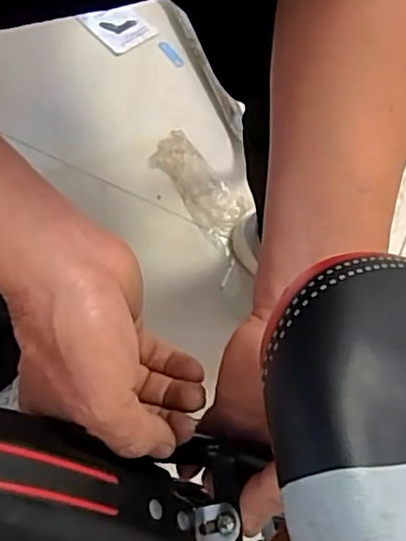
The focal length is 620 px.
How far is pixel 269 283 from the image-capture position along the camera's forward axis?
33.9 cm

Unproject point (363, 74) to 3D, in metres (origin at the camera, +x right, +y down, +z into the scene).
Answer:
(0.087, -0.106, 0.332)

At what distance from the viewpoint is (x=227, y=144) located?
990 millimetres

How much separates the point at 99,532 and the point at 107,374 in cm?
7.1

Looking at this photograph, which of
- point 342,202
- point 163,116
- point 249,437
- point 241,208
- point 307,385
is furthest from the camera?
point 163,116

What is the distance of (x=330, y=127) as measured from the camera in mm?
335

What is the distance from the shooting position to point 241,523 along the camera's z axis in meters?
0.345

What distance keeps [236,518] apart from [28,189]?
205 mm

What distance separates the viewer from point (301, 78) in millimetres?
345

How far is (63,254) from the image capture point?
29.7cm

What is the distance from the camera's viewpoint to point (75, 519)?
0.932ft

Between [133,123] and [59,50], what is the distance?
190 mm

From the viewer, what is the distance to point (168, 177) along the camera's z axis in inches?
37.61

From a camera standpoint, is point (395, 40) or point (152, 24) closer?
point (395, 40)

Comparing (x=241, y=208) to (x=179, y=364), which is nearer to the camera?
(x=179, y=364)

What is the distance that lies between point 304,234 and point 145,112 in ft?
2.445

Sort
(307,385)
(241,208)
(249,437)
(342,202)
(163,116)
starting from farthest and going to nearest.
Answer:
(163,116) > (241,208) > (249,437) > (342,202) > (307,385)

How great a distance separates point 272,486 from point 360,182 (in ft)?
0.541

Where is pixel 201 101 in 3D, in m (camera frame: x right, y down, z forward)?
(-0.003, -0.284, 1.031)

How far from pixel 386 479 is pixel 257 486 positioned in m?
0.191

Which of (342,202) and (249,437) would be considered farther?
(249,437)

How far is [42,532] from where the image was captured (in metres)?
0.271

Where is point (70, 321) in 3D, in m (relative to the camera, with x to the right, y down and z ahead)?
(-0.061, 0.023, 0.289)
